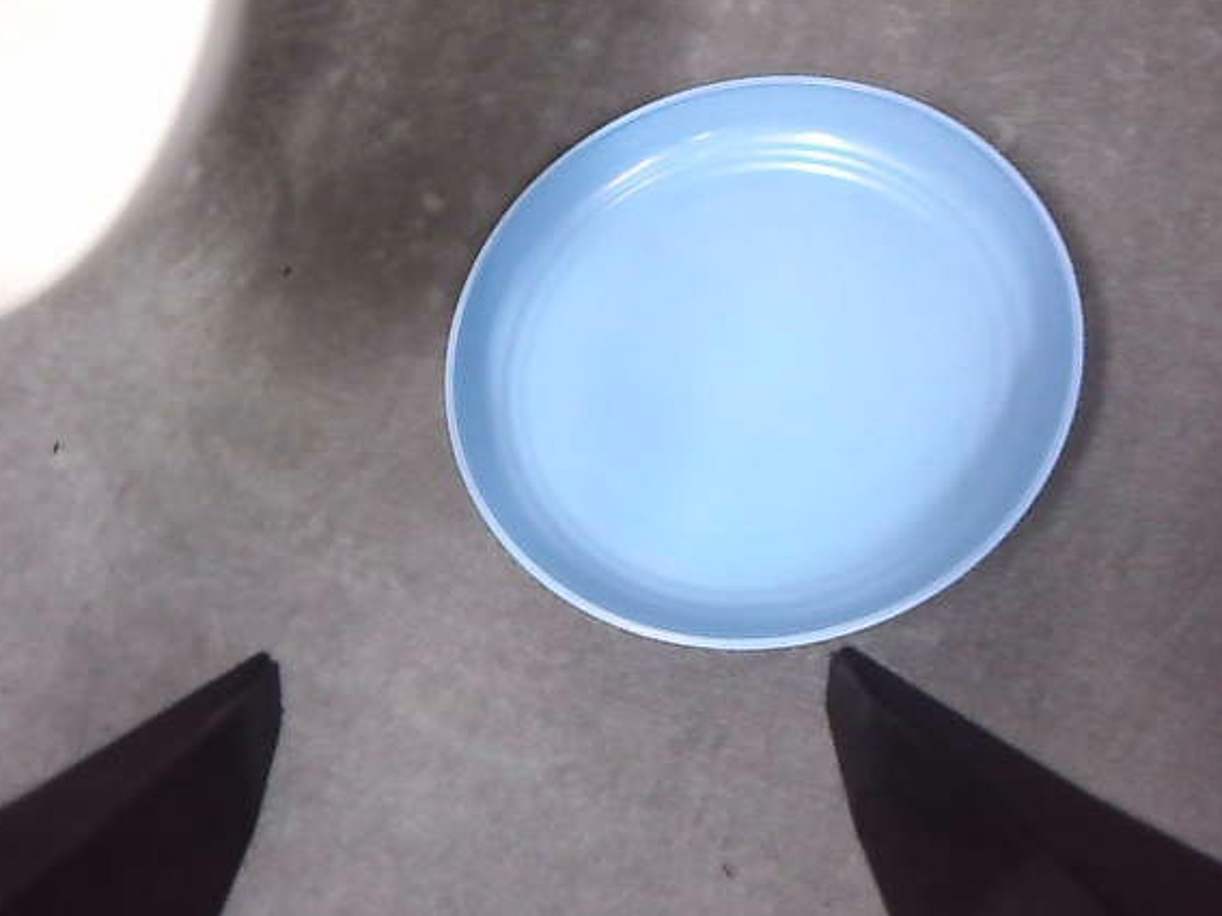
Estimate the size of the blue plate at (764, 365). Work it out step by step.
Real size ≈ 19.5 cm
Opposite edges: (449, 363), (1080, 363)
Size in pixels = 1080 - 449 = 631 px
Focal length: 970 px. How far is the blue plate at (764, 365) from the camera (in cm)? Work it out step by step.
Depth = focal length · real size / size in pixels = 970 · 19.5 / 631 = 30.0 cm
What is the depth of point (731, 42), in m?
0.385
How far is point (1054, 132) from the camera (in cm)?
33.4
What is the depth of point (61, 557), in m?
0.388
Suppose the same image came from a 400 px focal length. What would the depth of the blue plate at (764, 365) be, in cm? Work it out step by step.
Depth = focal length · real size / size in pixels = 400 · 19.5 / 631 = 12.4 cm
